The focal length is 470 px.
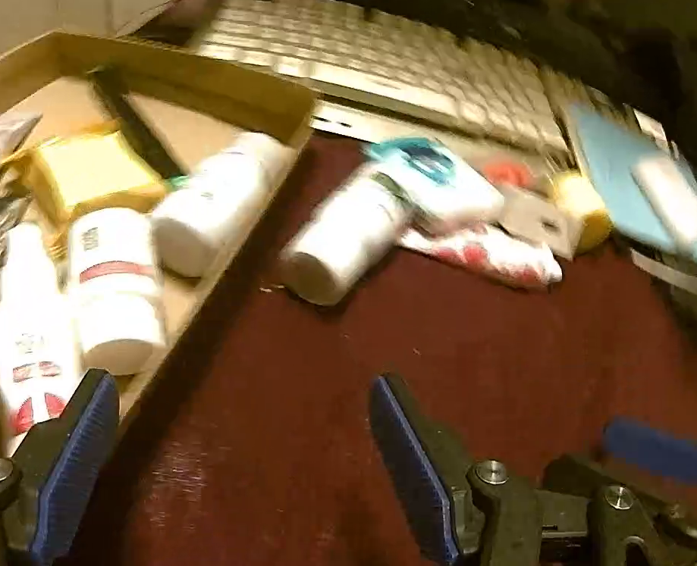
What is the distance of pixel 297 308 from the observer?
200mm

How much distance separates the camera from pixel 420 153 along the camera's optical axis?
264mm

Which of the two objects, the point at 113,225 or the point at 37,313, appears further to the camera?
the point at 113,225

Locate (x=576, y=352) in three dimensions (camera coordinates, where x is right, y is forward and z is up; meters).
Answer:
(0.125, 0.230, -0.037)

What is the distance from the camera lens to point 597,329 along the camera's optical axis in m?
0.247

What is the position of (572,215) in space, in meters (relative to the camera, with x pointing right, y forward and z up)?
(0.130, 0.242, 0.036)

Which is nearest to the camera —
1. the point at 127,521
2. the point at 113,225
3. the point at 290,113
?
the point at 127,521

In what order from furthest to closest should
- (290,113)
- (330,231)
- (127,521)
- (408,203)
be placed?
(290,113), (408,203), (330,231), (127,521)

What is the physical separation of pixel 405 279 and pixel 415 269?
1.1 cm

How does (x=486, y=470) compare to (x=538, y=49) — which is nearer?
(x=486, y=470)

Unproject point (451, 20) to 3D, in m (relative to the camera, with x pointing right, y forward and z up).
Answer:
(0.101, 0.356, 0.224)

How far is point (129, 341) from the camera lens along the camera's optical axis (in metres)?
0.133

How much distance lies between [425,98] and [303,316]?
0.632 feet

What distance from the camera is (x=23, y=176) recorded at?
0.576ft

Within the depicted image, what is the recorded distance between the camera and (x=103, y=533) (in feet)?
0.390

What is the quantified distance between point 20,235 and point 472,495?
0.173 m

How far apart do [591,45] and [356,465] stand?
1.368 ft

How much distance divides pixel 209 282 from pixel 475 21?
13.72 inches

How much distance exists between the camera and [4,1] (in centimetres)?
78.1

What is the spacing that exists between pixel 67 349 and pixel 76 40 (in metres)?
0.242

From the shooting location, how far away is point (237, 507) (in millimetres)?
140

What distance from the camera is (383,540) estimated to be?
0.147m

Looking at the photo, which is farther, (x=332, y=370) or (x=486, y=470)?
(x=332, y=370)
